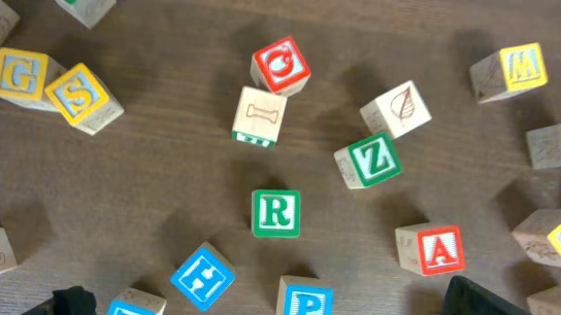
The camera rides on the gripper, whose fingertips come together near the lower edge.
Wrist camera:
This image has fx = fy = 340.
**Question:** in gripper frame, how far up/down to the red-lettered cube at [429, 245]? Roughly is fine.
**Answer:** 6cm down

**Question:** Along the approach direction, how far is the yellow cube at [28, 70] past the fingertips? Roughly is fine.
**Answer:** 15cm

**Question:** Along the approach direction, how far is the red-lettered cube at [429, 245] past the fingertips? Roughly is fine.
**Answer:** 11cm

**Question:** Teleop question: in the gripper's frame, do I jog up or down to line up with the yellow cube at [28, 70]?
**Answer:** up

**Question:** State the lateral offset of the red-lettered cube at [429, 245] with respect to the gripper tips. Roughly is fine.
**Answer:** 11cm to the right

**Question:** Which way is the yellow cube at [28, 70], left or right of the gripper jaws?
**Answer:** left

